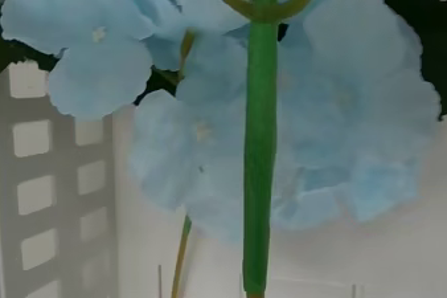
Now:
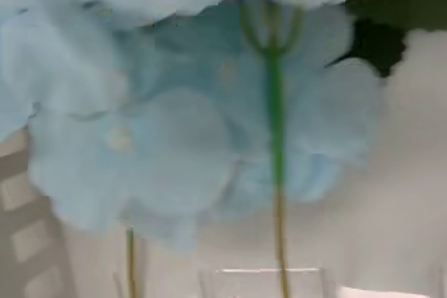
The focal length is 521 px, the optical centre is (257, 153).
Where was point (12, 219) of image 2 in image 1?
[83, 202]
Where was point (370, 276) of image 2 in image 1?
[396, 297]
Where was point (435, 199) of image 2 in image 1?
out of view
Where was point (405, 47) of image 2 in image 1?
out of view
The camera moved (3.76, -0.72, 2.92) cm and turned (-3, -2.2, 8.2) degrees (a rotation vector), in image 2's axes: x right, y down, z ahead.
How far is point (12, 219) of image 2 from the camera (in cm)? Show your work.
Same point in image 1: (83, 202)
Lens distortion: small
Corrected for the turn = (83, 202) rotated by (3, 2.2, -8.2) degrees = (112, 197)
Parallax in x = 112 − 12 = 100 px
Pixels from centre = 112 − 257 = -145 px
Depth = (focal length × move right − pixels from centre × move ahead) ÷ parallax = (521 × 3.76 − (-145) × 2.92) ÷ 100 = (1958.96 − (-423.4)) ÷ 100 = 2382.36 ÷ 100 = 23.8 cm
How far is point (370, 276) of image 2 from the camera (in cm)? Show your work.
Same point in image 1: (396, 297)
Lens distortion: small
Corrected for the turn = (396, 297) rotated by (3, 2.2, -8.2) degrees = (433, 247)
Parallax in x = 433 − 370 = 63 px
Pixels from centre = 433 − 257 = 176 px
Depth = (focal length × move right − pixels from centre × move ahead) ÷ parallax = (521 × 3.76 − 176 × 2.92) ÷ 63 = (1958.96 − 513.92) ÷ 63 = 1445.04 ÷ 63 = 22.9 cm
